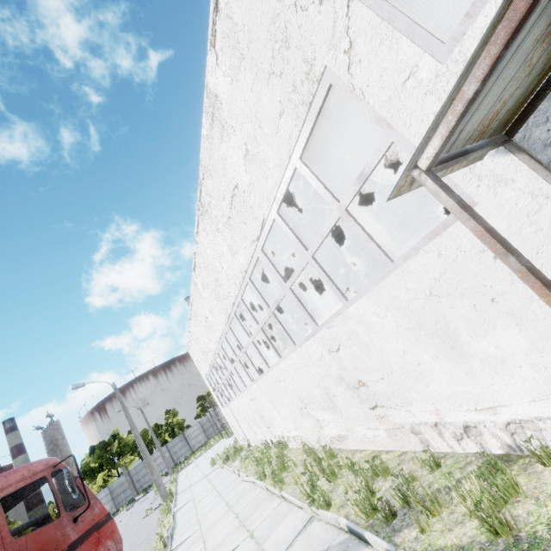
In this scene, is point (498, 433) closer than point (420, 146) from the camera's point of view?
No

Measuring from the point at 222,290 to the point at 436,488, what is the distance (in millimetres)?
7627

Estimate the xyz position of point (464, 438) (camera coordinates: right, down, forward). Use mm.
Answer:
(2779, 2399, 4051)

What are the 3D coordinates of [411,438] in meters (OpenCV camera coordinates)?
(2.46, 2.94, 4.96)

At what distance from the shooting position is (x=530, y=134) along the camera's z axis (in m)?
2.30

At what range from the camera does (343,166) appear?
33.1ft

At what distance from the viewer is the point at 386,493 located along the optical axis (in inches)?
177

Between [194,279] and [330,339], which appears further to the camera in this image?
[194,279]

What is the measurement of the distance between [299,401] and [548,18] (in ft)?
28.2

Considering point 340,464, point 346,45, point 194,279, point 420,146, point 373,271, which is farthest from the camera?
point 373,271

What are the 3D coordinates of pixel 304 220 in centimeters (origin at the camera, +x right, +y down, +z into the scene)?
(126, -238, 1202)

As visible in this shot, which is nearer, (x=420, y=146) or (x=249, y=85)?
(x=420, y=146)

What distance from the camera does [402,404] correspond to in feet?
15.8

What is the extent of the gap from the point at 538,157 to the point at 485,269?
1131 millimetres

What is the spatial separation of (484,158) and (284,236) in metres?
9.65

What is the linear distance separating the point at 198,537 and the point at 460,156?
454 inches

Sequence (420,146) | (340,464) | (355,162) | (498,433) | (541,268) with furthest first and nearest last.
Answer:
(355,162), (340,464), (498,433), (541,268), (420,146)

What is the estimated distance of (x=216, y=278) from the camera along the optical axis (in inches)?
385

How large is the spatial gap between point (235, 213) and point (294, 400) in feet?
19.4

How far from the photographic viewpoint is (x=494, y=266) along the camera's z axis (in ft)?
9.47

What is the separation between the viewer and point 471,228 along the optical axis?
153 centimetres

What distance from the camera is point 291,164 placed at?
4.69 metres

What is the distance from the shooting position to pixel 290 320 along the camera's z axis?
25234 millimetres
